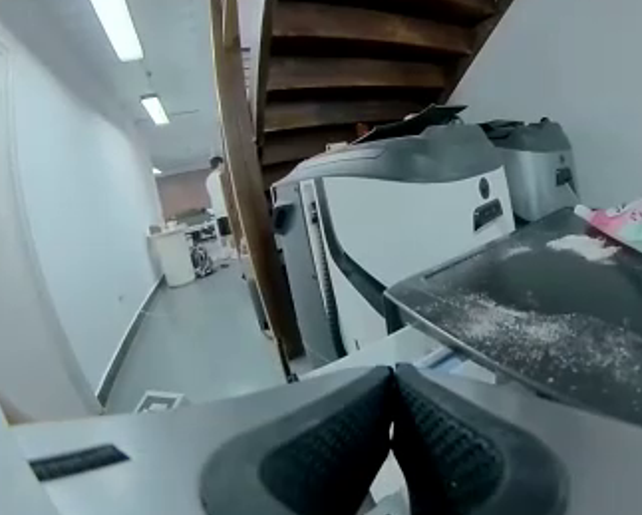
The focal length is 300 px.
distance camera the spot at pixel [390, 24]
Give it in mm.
1150 mm

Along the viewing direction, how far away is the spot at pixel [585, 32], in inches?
29.4 in

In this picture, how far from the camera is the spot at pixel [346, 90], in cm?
147.9 cm

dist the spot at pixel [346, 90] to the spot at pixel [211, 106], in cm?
340.7 cm

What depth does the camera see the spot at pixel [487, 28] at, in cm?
116.8 cm

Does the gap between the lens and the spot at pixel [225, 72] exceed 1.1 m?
Yes

